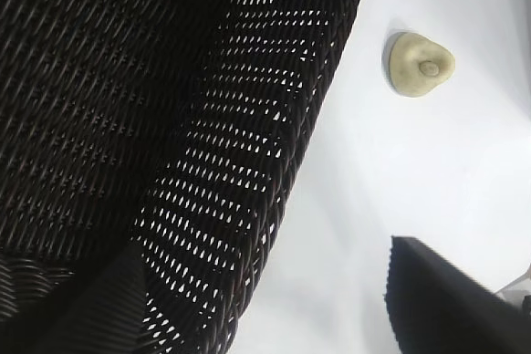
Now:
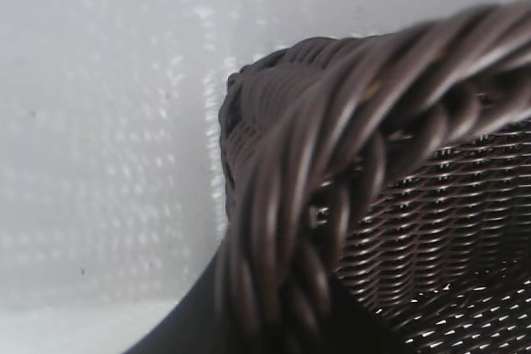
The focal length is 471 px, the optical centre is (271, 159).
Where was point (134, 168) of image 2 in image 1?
out of view
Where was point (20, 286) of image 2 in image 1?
out of view
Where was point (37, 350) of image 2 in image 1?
out of view
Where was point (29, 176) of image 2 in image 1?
out of view
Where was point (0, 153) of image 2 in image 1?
out of view
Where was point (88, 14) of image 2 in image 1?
out of view
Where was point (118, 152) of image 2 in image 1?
out of view
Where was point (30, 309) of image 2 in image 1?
out of view
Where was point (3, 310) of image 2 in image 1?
out of view
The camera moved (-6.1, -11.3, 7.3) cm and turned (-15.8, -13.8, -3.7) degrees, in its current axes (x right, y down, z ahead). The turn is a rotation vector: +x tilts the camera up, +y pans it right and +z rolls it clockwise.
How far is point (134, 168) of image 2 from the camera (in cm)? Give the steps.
Match in image 1: out of view, so can't triangulate
Depth ≈ 18.2 cm
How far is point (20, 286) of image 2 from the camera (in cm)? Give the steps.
Match in image 1: out of view, so can't triangulate
Depth ≈ 18.3 cm
